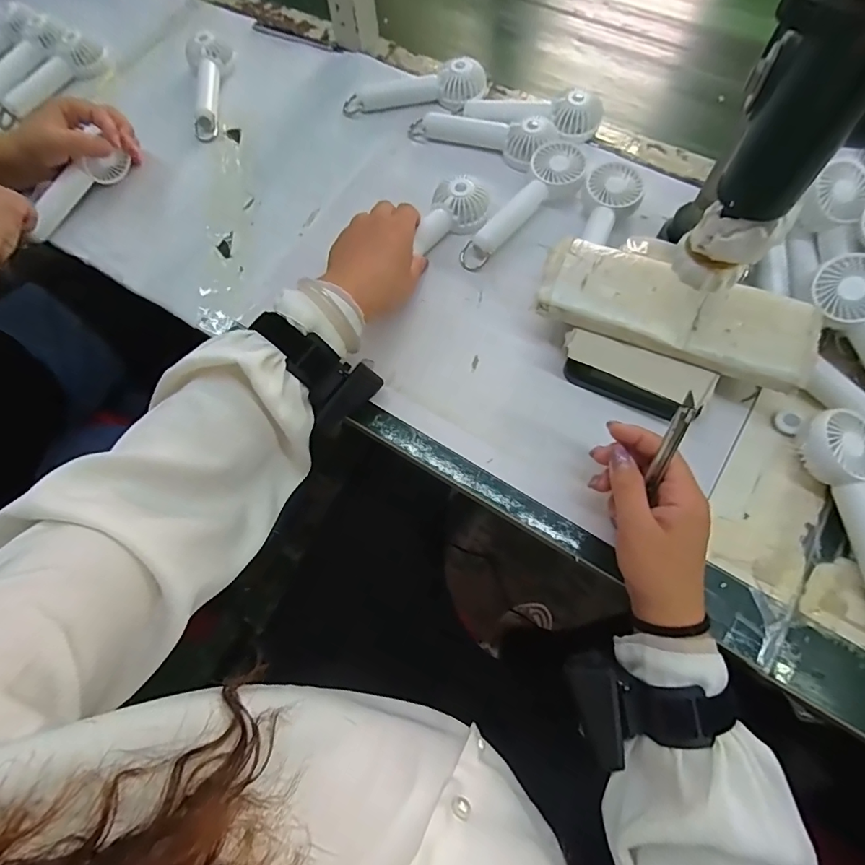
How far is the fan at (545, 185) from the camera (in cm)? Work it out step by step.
Endpoints: (567, 141), (471, 271)
Actual size ≈ 16.3 cm
Size in the image = √((567 - 471)² + (271 - 141)²) = 162 px
Focal length ≈ 470 px
Distance = focal length · actual size / size in the image = 470 · 16.3 / 162 = 47.3 cm
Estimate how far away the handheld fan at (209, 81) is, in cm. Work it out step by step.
Endpoints: (201, 31), (213, 139)
Actual size ≈ 13.2 cm
Size in the image = √((213 - 201)² + (139 - 31)²) = 109 px
Distance = focal length · actual size / size in the image = 470 · 13.2 / 109 = 56.9 cm
